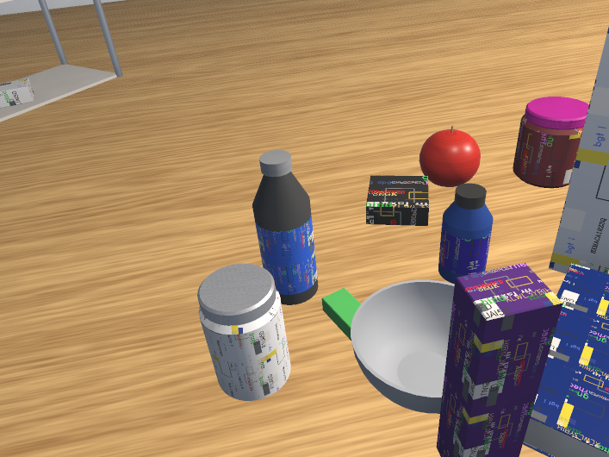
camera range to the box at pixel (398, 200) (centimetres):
64.2
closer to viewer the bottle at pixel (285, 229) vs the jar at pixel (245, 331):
jar
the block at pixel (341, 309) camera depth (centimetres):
50.3
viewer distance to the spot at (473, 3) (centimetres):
162.6
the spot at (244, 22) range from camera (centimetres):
167.6
